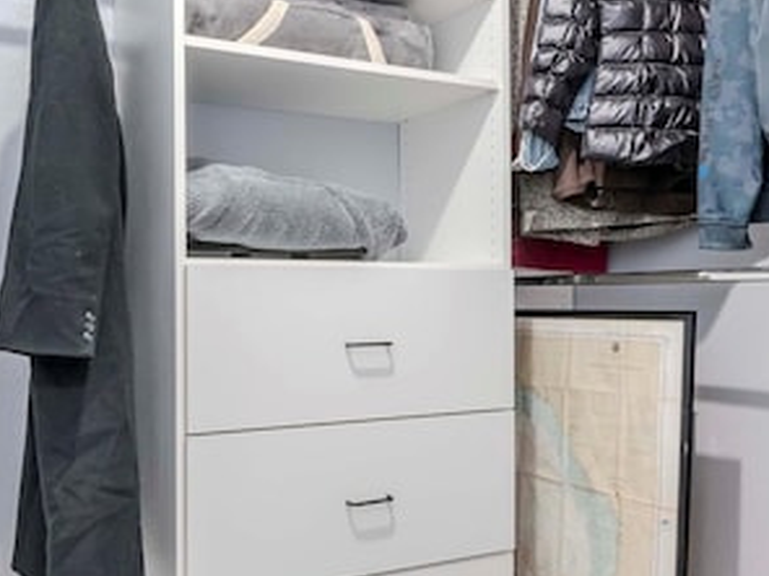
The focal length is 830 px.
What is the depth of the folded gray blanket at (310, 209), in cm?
148.9
